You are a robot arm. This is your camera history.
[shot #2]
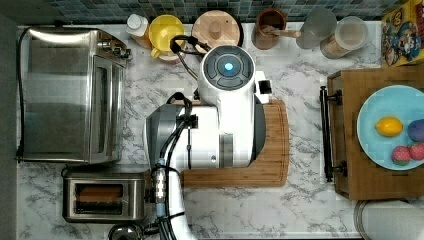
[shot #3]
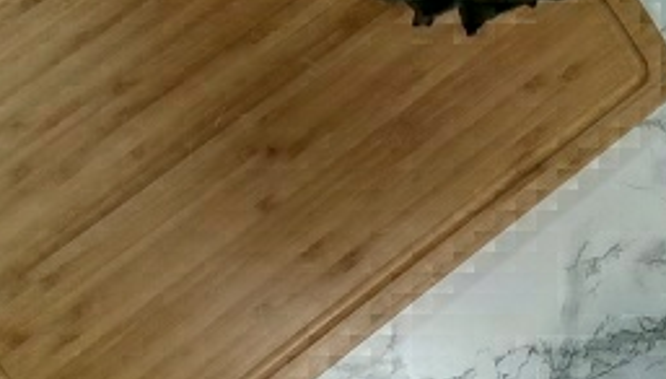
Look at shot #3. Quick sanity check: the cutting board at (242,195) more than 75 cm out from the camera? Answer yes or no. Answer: no
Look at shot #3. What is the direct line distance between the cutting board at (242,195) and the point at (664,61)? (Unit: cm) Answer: 24.6
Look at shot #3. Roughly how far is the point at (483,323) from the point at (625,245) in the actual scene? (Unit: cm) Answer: 8.8
